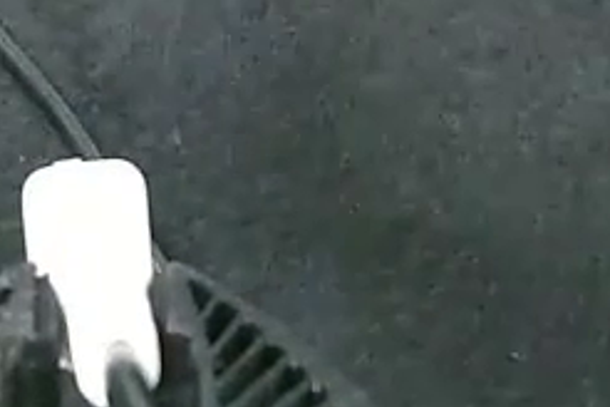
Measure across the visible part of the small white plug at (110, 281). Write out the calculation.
True span ≈ 1.2 cm
Edge pixels: (51, 287), (152, 277)
Apparent span = sqrt((152 - 51)^2 + (287 - 277)^2) = 101 px
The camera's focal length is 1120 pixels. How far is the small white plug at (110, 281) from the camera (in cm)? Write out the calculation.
Depth = focal length * true span / apparent span = 1120 * 1.2 / 101 = 13.3 cm
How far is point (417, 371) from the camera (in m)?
0.172
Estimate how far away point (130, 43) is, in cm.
19.0
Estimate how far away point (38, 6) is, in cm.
19.4
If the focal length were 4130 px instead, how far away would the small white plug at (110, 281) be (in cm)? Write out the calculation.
Depth = focal length * true span / apparent span = 4130 * 1.2 / 101 = 49.1 cm
